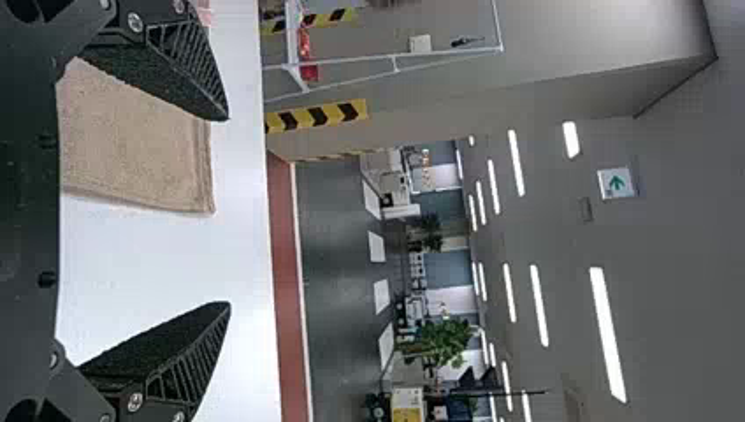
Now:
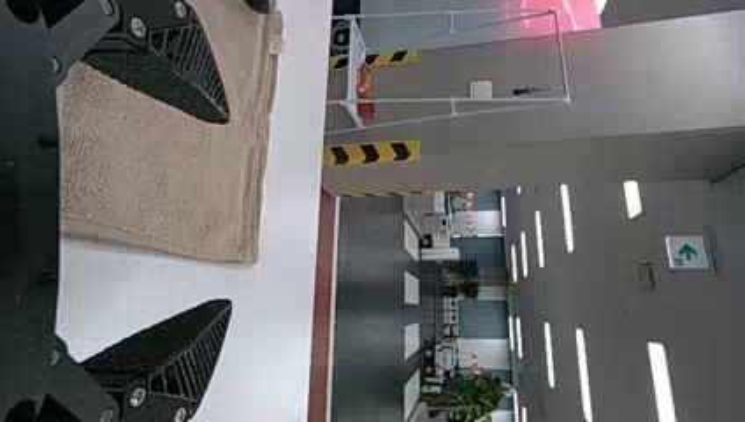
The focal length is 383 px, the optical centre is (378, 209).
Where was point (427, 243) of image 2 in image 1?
[388, 202]
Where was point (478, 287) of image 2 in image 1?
[441, 239]
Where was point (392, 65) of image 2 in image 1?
[331, 25]
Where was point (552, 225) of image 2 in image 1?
[504, 173]
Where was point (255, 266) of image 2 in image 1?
[212, 216]
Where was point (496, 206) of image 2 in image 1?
[452, 160]
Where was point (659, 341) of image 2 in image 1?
[599, 265]
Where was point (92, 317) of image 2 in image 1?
[84, 252]
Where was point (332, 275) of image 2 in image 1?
[296, 242]
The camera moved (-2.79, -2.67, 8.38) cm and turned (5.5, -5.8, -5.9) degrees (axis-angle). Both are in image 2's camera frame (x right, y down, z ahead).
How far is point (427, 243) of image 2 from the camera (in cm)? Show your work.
Match in image 1: (388, 202)
Lens distortion: small
With the camera's turn undone = (388, 202) rotated by (-5.5, 5.8, 5.9) degrees = (426, 242)
Shift in x = 426 - 427 = -1 px, too small to triangulate
Depth ~ 927.3 cm
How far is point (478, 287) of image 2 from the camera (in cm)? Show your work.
Match in image 1: (441, 239)
Lens distortion: small
With the camera's turn undone = (441, 239) rotated by (-5.5, 5.8, 5.9) degrees = (477, 286)
Shift in x = 477 - 478 = -1 px, too small to triangulate
Depth ~ 1312.8 cm
